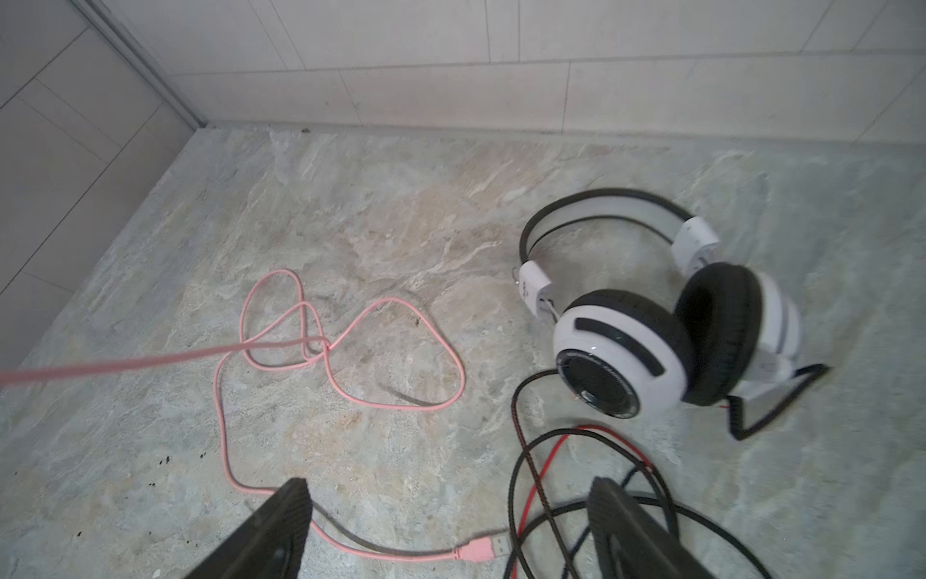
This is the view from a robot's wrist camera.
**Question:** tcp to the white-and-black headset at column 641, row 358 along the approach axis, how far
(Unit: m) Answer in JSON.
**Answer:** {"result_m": 0.116}

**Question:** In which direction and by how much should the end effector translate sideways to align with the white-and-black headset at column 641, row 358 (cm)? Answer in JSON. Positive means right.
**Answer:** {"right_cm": 13.2}

